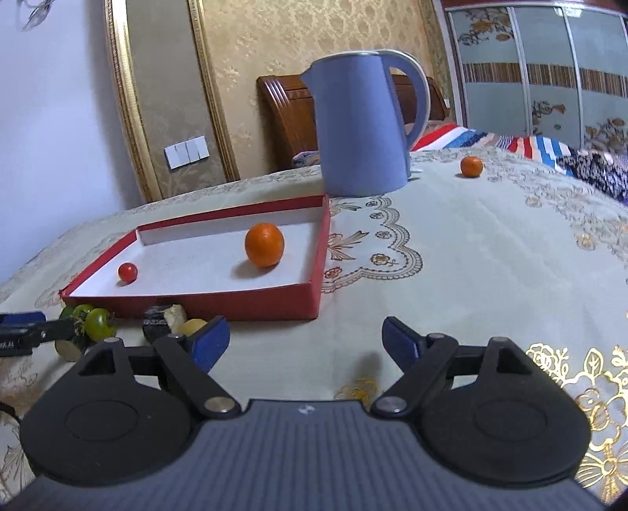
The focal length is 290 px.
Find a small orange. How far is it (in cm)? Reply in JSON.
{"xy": [265, 238], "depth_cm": 28.0}
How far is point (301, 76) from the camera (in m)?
0.443
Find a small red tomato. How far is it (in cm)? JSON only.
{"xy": [127, 272], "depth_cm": 32.7}
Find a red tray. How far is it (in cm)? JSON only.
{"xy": [190, 261], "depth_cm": 35.1}
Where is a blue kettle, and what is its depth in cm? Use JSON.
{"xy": [365, 144], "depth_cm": 42.4}
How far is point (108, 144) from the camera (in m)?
0.905
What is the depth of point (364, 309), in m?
0.218
